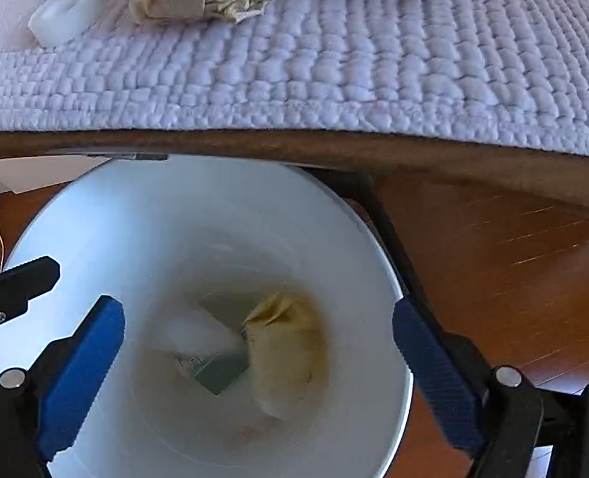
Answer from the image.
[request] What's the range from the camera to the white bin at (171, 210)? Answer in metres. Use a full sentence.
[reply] Relative to the camera, the white bin at (171, 210) sits at a depth of 0.28 m.
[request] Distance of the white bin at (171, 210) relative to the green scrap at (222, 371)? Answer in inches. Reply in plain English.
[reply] Straight-line distance, the green scrap at (222, 371) to the white bin at (171, 210): 8 in.
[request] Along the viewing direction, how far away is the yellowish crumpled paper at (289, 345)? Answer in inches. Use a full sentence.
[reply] In this image, the depth of the yellowish crumpled paper at (289, 345) is roughly 14 in.
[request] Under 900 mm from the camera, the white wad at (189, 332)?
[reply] Yes
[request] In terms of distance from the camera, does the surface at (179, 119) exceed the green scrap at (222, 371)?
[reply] No
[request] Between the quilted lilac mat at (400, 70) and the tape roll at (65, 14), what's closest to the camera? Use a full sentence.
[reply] Weighing the quilted lilac mat at (400, 70) against the tape roll at (65, 14) for camera distance, the nearer is the quilted lilac mat.
